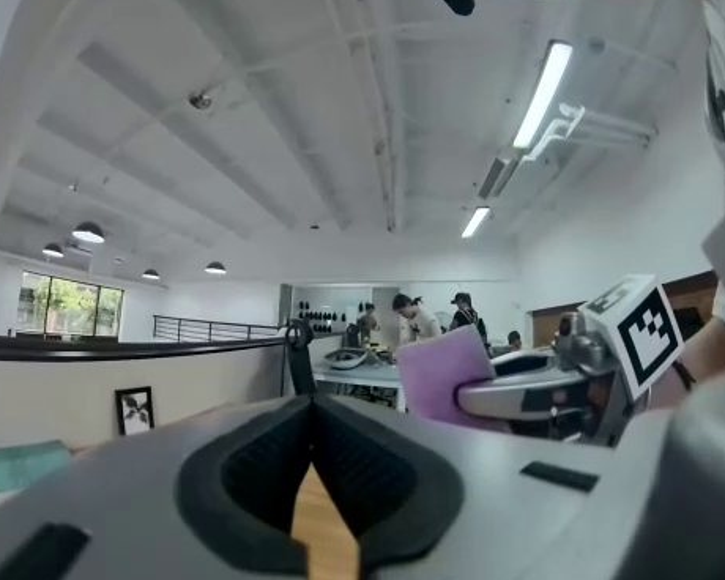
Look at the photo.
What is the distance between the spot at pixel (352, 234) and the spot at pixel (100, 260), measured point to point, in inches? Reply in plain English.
The segment joining the spot at pixel (352, 234) and the spot at pixel (100, 260) has a length of 249.9 in.
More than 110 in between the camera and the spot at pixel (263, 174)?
Yes
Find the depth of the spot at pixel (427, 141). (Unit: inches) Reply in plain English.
From the viewpoint of this photo, the spot at pixel (427, 141) is 111.8 in away.
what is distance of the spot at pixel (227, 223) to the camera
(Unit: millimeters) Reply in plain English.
From the lens, the spot at pixel (227, 223) is about 4675 mm away.
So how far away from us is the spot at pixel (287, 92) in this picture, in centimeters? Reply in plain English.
Along the camera's viewing axis, the spot at pixel (287, 92) is 205.9 cm out.
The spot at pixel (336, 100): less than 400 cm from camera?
Yes
